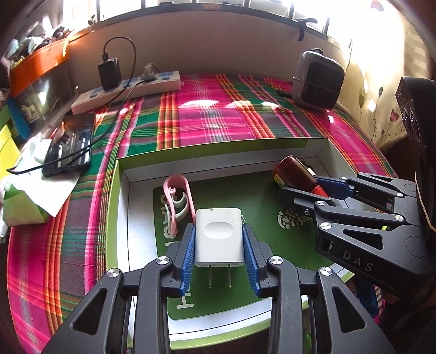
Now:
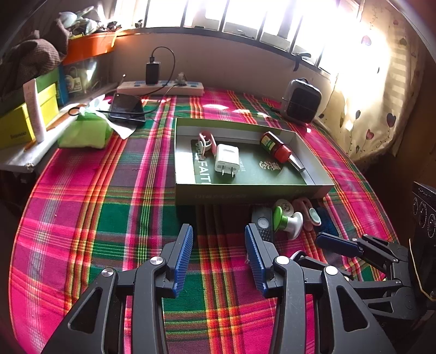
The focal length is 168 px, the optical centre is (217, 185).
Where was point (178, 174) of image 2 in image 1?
hidden
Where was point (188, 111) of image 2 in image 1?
[154, 123]
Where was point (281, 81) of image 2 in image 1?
[285, 54]
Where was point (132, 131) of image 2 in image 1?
[74, 183]
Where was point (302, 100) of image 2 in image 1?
[319, 78]
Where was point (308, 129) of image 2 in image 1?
[330, 117]
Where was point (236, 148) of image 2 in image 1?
[233, 213]
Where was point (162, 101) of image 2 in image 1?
[122, 111]
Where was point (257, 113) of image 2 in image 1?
[262, 104]
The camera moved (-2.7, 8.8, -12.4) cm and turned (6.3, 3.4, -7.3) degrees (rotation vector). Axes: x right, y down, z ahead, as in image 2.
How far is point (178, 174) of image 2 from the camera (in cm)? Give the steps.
In image 1: hidden, so can't triangulate
Depth ≈ 21.5 cm
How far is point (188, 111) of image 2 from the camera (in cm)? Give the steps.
In image 1: (154, 123)
Lens distortion: too large to triangulate
Depth ≈ 33.9 cm
